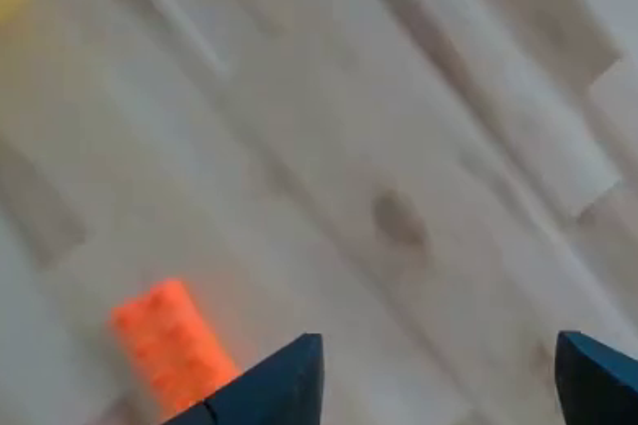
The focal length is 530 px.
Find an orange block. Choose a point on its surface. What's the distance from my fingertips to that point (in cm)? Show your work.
Where the fingertips would meet: pixel (445, 353), depth ≈ 10.9 cm
Orange block: pixel (170, 347), depth ≈ 23.6 cm
Forward = object depth - fingertip depth = 23.6 - 10.9 = 12.7 cm
Right of the fingertips ≈ -11.1 cm
Down from the fingertips ≈ 1.9 cm
Total distance = √(forward² + right² + down²) = √(12.7² + (-11.1)² + 1.9²) = 17.0 cm
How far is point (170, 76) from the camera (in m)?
0.26
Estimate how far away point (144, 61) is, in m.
0.25
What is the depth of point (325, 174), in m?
0.26
